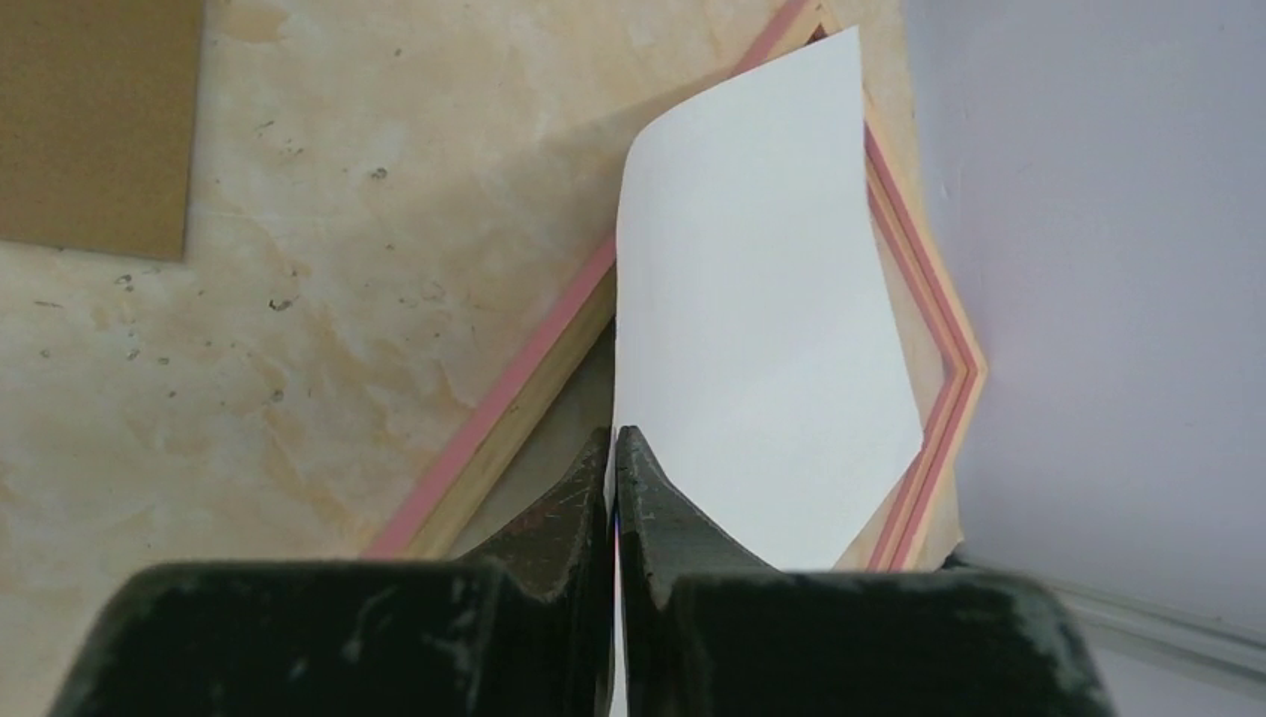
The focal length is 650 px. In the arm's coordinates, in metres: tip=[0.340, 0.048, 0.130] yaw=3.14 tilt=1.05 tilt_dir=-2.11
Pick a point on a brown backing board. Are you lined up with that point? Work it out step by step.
Brown backing board: at (99, 59)
Spot straight below the gripper: (407, 412)
Gap right in the image ≈ -0.087 m
Gap up in the image ≈ 0.102 m
Image right, in the arm's axes = (cos(yaw), sin(yaw)) = (cos(3.14), sin(3.14)) = (-1.000, 0.002)
Image up, in the arm's axes = (-sin(yaw), cos(yaw)) = (-0.002, -1.000)
Move = gap right × image right + gap up × image up = -0.087 × (-1.000, 0.002) + 0.102 × (-0.002, -1.000) = (0.087, -0.102) m
Goal = tip + move = (0.340, 0.048) + (0.087, -0.102) = (0.427, -0.054) m
Distance to move = √(0.087² + (-0.102)²) = 0.134 m
Lined up (within 0.02 m)? 0.134 ≥ 0.02, so no
